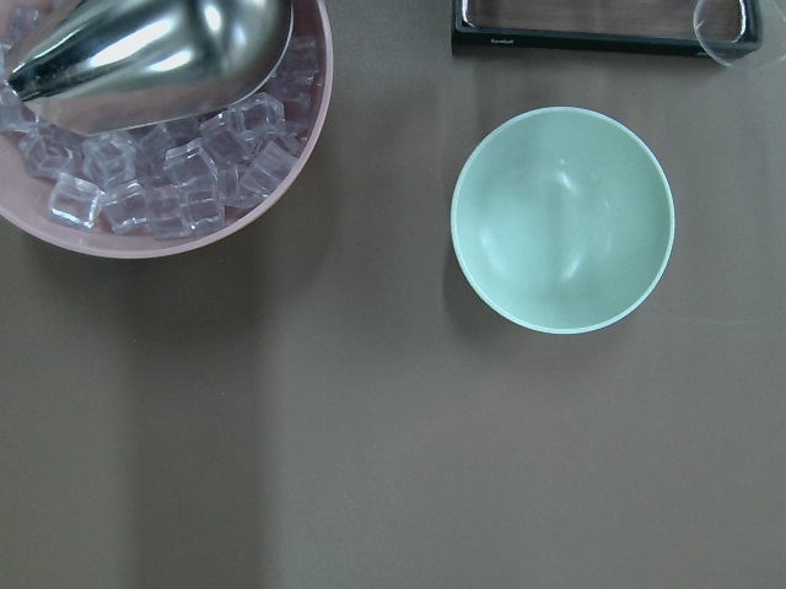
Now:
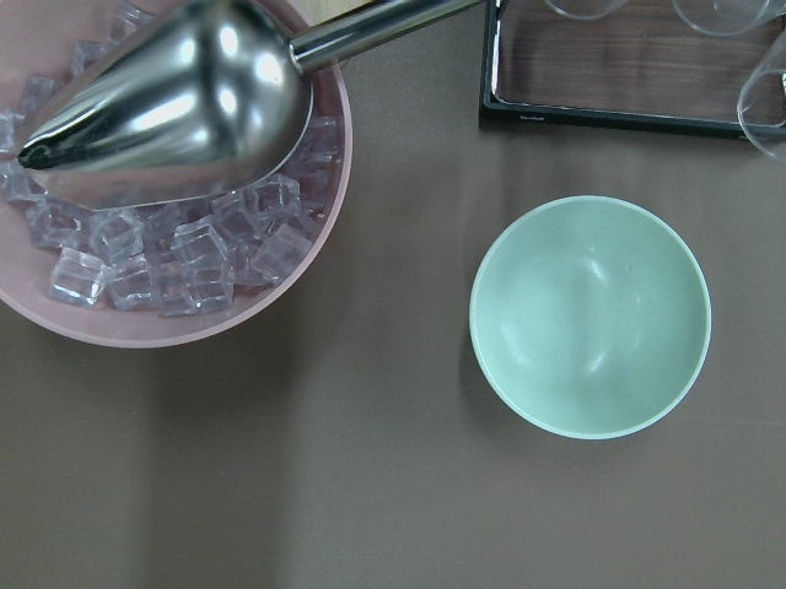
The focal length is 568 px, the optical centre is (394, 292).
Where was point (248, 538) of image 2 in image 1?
[252, 451]
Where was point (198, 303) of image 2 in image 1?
[192, 226]
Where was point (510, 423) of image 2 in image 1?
[493, 333]
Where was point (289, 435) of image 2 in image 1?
[285, 353]
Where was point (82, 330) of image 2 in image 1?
[85, 245]
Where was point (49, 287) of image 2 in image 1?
[48, 212]
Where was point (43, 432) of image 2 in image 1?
[48, 363]
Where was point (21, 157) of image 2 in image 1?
[12, 83]
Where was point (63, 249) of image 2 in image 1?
[58, 176]
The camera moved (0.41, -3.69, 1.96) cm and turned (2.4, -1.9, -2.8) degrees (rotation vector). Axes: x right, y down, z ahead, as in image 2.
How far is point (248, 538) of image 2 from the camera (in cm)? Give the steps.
In image 1: (252, 451)
Lens distortion: small
Without the rotation = (252, 451) rotated by (-2.4, 1.9, 2.8) degrees = (262, 469)
Shift in y = 469 - 538 = -69 px
Pixels from centre = 469 - 292 = 177 px
Depth = (focal length · move down - pixels from centre · move ahead) / shift = (568 · (-3.69) - 177 · 1.96) / (-69) = (-2095.92 - 346.92) / (-69) = -2442.84 / (-69) = 35.4 cm
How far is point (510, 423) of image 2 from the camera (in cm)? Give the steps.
In image 1: (493, 333)
Lens distortion: small
Without the rotation = (493, 333) rotated by (-2.4, 1.9, 2.8) degrees = (510, 363)
Shift in y = 363 - 423 = -60 px
Pixels from centre = 363 - 292 = 71 px
Depth = (focal length · move down - pixels from centre · move ahead) / shift = (568 · (-3.69) - 71 · 1.96) / (-60) = (-2095.92 - 139.16) / (-60) = -2235.08 / (-60) = 37.3 cm
